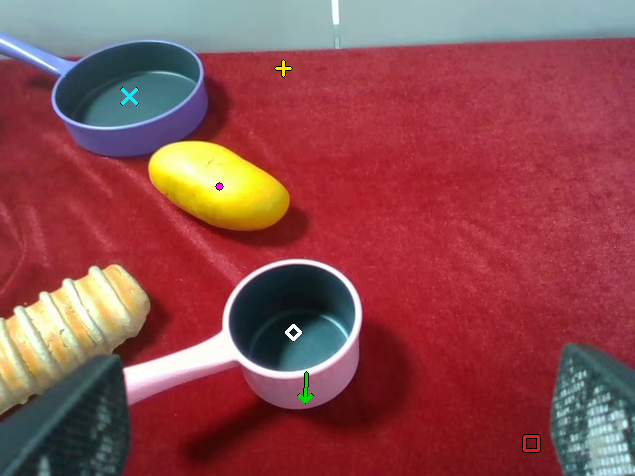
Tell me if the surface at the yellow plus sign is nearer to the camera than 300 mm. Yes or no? no
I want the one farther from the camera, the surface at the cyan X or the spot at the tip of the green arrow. the surface at the cyan X
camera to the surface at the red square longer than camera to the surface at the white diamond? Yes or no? no
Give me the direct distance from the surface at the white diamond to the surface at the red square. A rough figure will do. 170 mm
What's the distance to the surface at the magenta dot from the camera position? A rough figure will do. 462 mm
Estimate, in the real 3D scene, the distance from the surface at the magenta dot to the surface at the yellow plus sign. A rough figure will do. 233 mm
